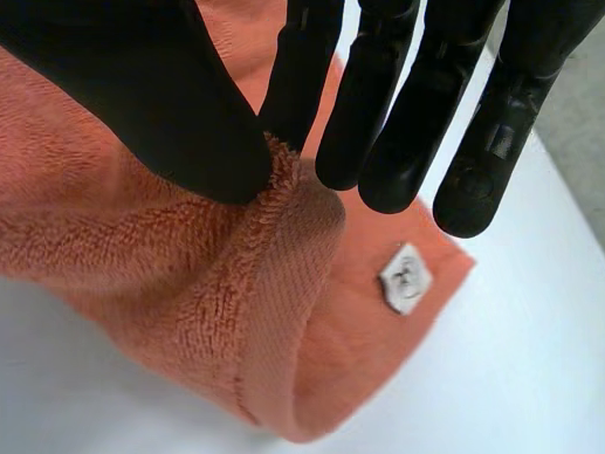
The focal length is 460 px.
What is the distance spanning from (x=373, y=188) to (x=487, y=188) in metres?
0.03

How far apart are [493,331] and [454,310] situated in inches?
1.85

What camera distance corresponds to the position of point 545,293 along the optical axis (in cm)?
43.2

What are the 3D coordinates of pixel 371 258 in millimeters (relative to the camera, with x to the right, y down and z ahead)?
(45, 20, 300)

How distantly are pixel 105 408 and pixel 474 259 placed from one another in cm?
29.5

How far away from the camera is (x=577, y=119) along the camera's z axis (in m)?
0.56

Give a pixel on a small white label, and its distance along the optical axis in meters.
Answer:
(406, 277), 0.307 meters

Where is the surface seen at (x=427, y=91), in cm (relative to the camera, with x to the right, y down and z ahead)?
(3.4, -3.6, 12.3)

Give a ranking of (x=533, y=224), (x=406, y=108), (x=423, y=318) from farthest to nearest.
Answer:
(x=533, y=224), (x=423, y=318), (x=406, y=108)

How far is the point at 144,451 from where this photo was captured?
7.28 inches

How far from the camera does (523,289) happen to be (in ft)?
1.34

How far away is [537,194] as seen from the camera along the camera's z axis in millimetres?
516

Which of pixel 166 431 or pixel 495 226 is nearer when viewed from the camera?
pixel 166 431

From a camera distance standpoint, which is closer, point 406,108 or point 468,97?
point 406,108

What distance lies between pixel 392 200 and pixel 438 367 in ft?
0.70

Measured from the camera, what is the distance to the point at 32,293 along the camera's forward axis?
18.2 centimetres

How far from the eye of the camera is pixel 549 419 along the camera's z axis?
35.7 centimetres

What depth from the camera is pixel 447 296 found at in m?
0.33
